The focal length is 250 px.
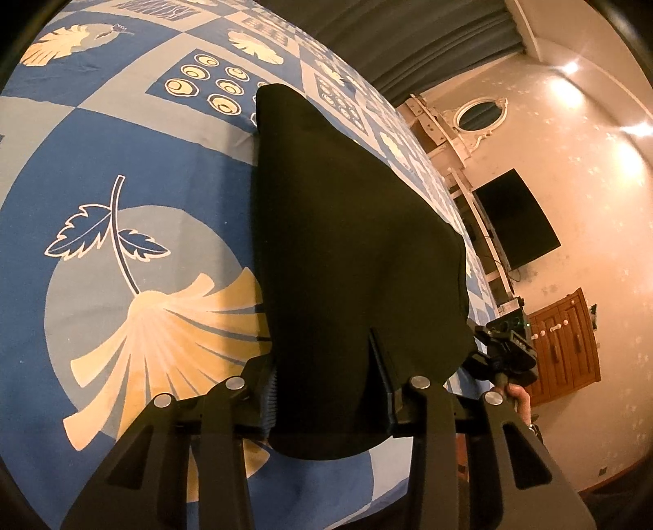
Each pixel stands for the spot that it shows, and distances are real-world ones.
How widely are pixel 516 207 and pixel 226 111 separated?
2.199 meters

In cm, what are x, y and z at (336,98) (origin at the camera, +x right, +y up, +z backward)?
(2.1, 37.7, -44.5)

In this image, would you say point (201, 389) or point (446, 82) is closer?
point (201, 389)

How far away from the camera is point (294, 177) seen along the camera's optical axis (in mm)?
128

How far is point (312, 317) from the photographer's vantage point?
103 millimetres

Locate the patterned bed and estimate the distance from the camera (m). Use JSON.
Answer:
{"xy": [123, 171], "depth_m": 0.091}

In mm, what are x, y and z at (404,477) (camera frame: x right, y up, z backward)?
(61, -161, -142)

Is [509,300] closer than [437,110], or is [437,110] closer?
[509,300]

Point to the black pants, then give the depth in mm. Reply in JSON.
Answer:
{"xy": [351, 253], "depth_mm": 128}

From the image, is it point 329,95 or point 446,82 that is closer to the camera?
point 329,95

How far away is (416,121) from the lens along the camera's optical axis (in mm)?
2305

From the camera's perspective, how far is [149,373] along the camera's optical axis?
74mm

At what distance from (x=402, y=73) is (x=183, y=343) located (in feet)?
11.045

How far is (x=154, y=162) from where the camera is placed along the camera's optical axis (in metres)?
0.108

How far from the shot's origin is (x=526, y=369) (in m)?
0.256

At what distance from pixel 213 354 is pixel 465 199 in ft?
7.602

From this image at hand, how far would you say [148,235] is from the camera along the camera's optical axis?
9.5cm

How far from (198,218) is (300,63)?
1.718ft

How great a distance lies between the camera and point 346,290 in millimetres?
114
